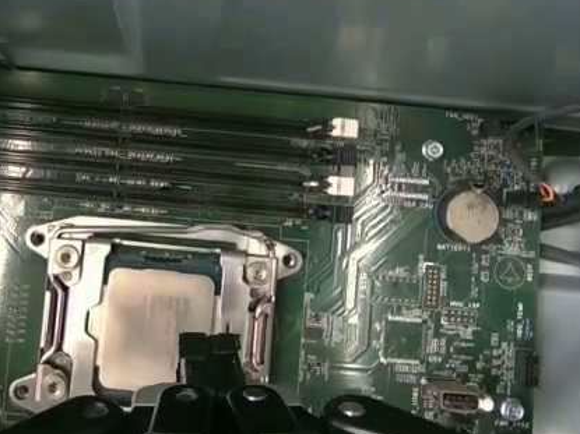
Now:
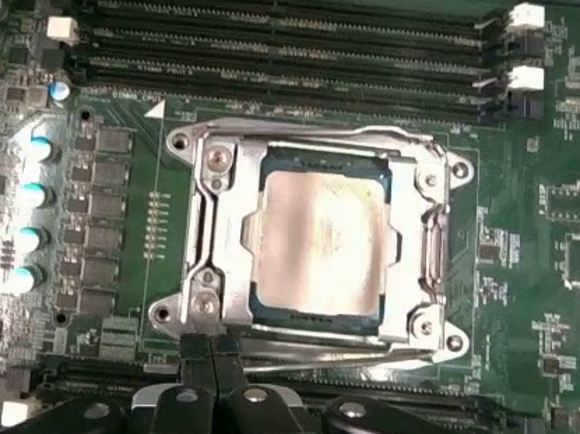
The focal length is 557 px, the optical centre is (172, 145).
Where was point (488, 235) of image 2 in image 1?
[314, 317]
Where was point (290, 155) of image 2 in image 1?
[133, 251]
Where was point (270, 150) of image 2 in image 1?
[114, 247]
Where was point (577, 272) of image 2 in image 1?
[392, 349]
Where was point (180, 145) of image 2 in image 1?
[38, 241]
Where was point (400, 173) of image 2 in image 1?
[229, 268]
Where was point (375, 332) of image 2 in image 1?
hidden
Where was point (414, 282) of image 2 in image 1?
hidden
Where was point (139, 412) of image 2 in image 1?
on the gripper
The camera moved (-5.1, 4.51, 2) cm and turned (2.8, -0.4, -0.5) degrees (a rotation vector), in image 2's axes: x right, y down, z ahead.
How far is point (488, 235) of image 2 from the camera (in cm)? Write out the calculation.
Match in image 1: (314, 317)
Lens distortion: small
Corrected for the turn = (314, 317) rotated by (-2.8, 0.4, 0.5) degrees = (319, 349)
Disparity in x = 319 - 488 = -169 px
Pixels from centre = 319 - 172 = 147 px
Depth = (focal length × move right - pixels from centre × move ahead) / disparity = (557 × (-5.1) - 147 × 2) / (-169) = (-2840.7 - 294) / (-169) = -3134.7 / (-169) = 18.5 cm
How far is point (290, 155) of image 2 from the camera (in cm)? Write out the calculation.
Match in image 1: (133, 251)
Lens distortion: small
Corrected for the turn = (133, 251) rotated by (-2.8, 0.4, 0.5) degrees = (135, 279)
Disparity in x = 135 - 290 = -155 px
Pixels from centre = 135 - 172 = -37 px
Depth = (focal length × move right - pixels from centre × move ahead) / disparity = (557 × (-5.1) - (-37) × 2) / (-155) = (-2840.7 - (-74)) / (-155) = -2766.7 / (-155) = 17.8 cm
